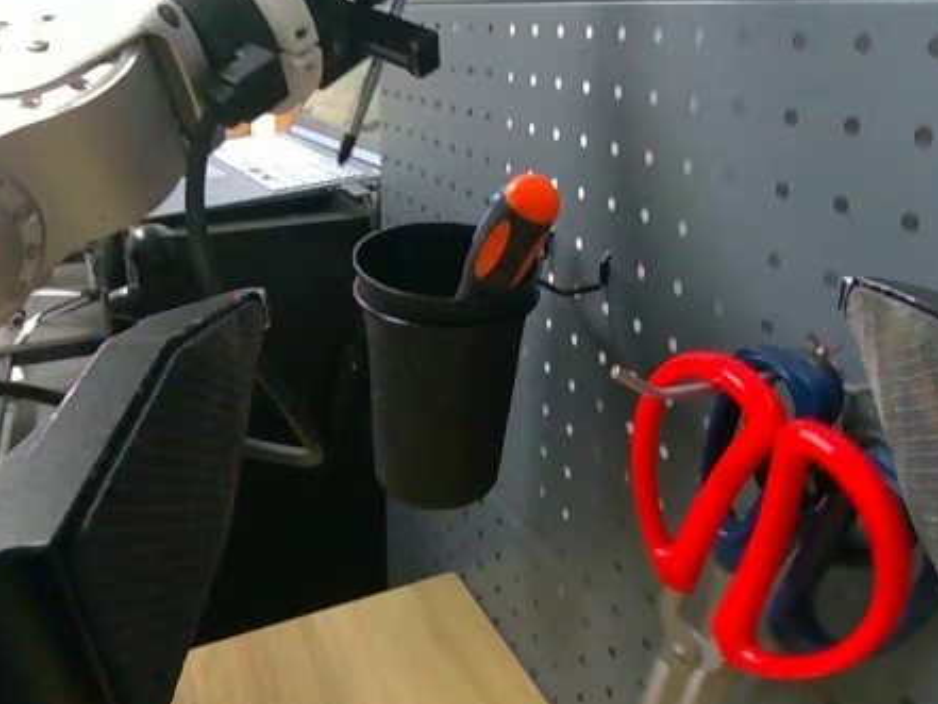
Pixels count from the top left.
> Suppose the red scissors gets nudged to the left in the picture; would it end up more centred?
Yes.
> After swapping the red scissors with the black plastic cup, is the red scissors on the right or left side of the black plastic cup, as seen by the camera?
Left.
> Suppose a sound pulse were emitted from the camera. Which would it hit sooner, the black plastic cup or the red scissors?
The red scissors.
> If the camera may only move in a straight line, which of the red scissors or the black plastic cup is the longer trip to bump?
The black plastic cup.
